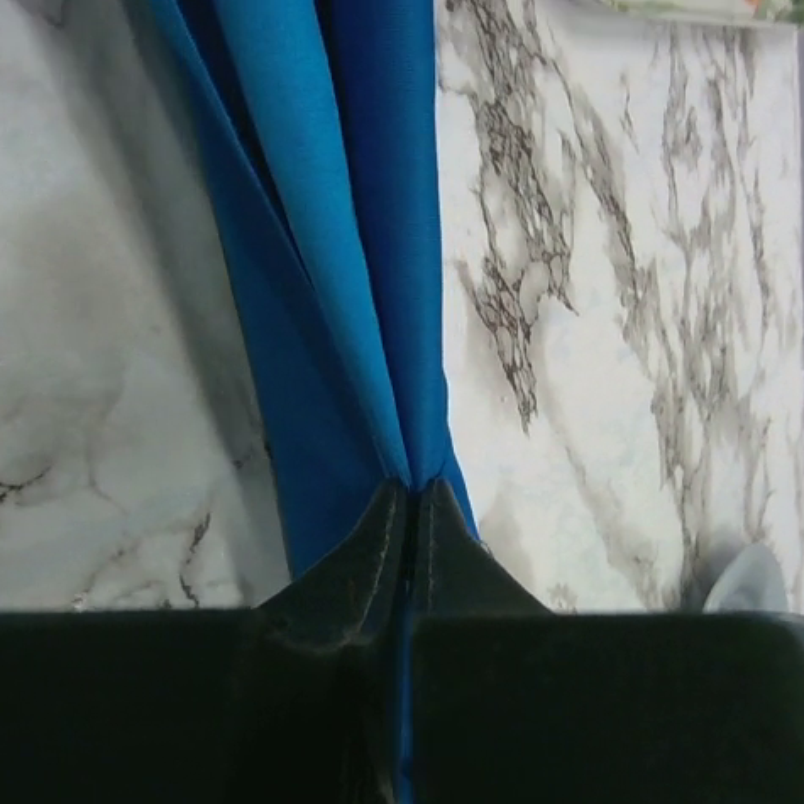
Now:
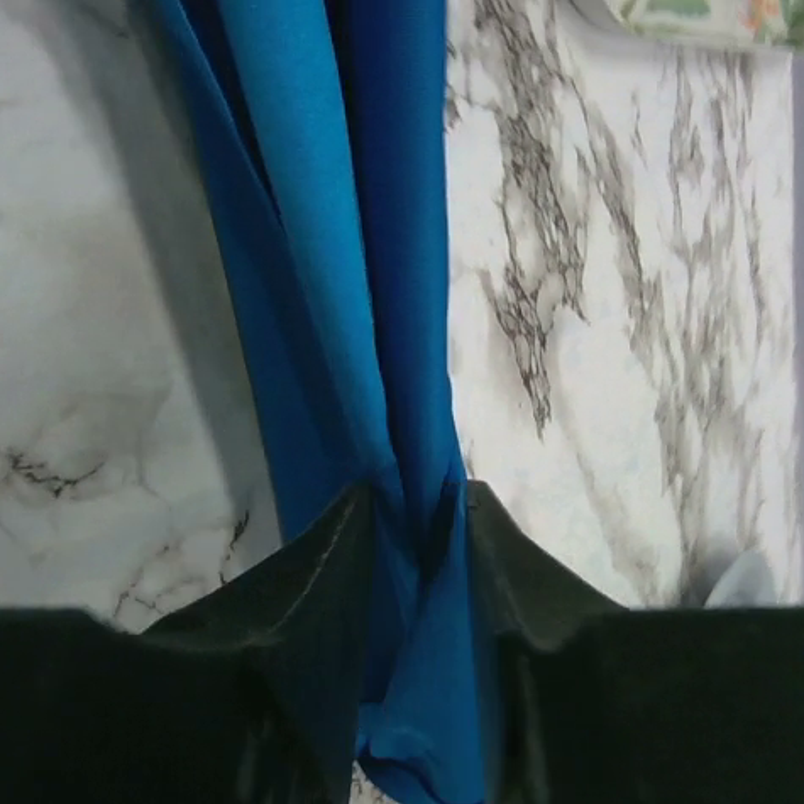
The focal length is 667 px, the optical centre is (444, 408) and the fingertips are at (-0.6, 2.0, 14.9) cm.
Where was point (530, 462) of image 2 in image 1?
[515, 458]
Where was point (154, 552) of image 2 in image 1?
[108, 557]
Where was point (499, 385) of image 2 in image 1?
[480, 378]
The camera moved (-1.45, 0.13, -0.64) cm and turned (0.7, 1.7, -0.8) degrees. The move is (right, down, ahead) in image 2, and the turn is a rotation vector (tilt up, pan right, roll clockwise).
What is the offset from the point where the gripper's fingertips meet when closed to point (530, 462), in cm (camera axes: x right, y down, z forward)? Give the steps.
Match in image 1: (515, 458)
Lens distortion: small
With the camera's turn undone = (515, 458) rotated by (-0.7, -1.7, 0.8) degrees = (494, 467)
Parallax in x = 494 − 530 = -36 px
Pixels from centre = 494 − 444 = 50 px
Depth = (focal length × move right − pixels from centre × move ahead) ÷ parallax = (667 × (-1.45) − 50 × (-0.64)) ÷ (-36) = (-967.15 − (-32)) ÷ (-36) = -935.15 ÷ (-36) = 26.0 cm
Right of the camera = (x − centre x) × depth ÷ focal length = (530 − 444) × 26.0 ÷ 667 = 3.4 cm
Down from the camera = (y − centre y) × depth ÷ focal length = (462 − 408) × 26.0 ÷ 667 = 2.1 cm
From the fingertips = (right, down, depth) − fingertips = (3.4, 2.1, 26.0) − (-0.6, 2.0, 14.9) = (4.0, 0.1, 11.1) cm
Between the fingers? no
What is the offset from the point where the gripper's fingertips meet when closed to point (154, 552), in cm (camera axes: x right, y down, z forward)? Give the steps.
Match in image 1: (108, 557)
Lens distortion: small
With the camera's turn undone = (108, 557) rotated by (-0.7, -1.7, 0.8) degrees = (80, 563)
Parallax in x = 80 − 154 = -74 px
Pixels from centre = 80 − 444 = -364 px
Depth = (focal length × move right − pixels from centre × move ahead) ÷ parallax = (667 × (-1.45) − (-364) × (-0.64)) ÷ (-74) = (-967.15 − 232.96) ÷ (-74) = -1200.11 ÷ (-74) = 16.2 cm
Right of the camera = (x − centre x) × depth ÷ focal length = (154 − 444) × 16.2 ÷ 667 = -7.0 cm
Down from the camera = (y − centre y) × depth ÷ focal length = (552 − 408) × 16.2 ÷ 667 = 3.5 cm
From the fingertips = (right, down, depth) − fingertips = (-7.0, 3.5, 16.2) − (-0.6, 2.0, 14.9) = (-6.4, 1.5, 1.3) cm
Between the fingers? no
